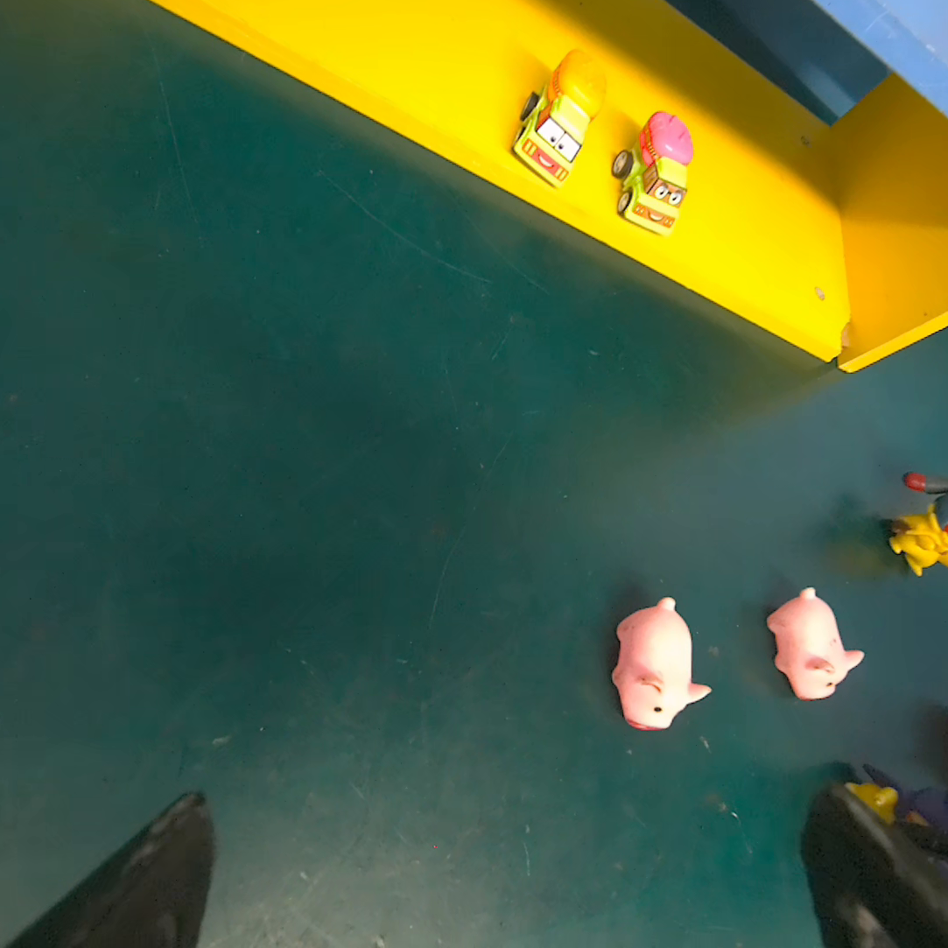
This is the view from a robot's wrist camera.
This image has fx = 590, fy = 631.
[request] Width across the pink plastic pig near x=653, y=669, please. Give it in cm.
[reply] Just about 3.3 centimetres.
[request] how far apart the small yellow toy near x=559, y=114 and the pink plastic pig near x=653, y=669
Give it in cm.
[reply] That's roughly 23.0 centimetres.
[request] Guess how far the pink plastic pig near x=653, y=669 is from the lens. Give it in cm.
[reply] That's 23.5 centimetres.
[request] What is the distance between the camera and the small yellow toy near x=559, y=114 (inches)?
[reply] Roughly 10.5 inches.
